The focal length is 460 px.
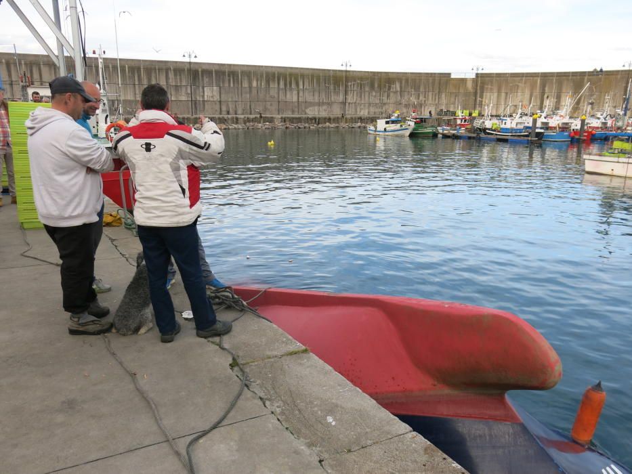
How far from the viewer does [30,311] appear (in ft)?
13.9

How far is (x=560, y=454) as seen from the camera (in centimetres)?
362

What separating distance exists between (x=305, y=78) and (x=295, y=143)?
2954cm

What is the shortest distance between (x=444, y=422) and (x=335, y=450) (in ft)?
5.01

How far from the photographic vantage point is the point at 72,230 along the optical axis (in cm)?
365

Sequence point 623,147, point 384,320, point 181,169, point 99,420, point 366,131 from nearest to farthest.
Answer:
1. point 99,420
2. point 181,169
3. point 384,320
4. point 623,147
5. point 366,131

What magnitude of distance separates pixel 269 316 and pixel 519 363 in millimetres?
2423

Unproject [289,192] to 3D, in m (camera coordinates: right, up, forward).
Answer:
(-0.99, 1.66, 17.31)

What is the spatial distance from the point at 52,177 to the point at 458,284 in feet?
21.7

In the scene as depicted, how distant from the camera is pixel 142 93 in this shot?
343 centimetres

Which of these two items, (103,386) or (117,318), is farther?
(117,318)

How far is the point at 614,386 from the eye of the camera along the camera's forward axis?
5.20 meters

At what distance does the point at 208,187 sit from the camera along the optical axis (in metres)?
18.5

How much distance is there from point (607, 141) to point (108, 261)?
54.3 meters

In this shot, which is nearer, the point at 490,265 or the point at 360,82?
the point at 490,265

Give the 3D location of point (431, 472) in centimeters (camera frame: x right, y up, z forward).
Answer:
(58, -119, 234)

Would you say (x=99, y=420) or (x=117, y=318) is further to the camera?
(x=117, y=318)

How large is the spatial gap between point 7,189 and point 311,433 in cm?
1054

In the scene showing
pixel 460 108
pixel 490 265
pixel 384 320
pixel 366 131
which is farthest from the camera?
pixel 460 108

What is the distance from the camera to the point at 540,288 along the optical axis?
8055mm

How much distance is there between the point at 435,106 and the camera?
74000mm

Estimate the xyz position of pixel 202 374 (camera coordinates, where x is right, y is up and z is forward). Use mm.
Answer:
(-795, -968, 3258)

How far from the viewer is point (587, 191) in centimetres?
1889
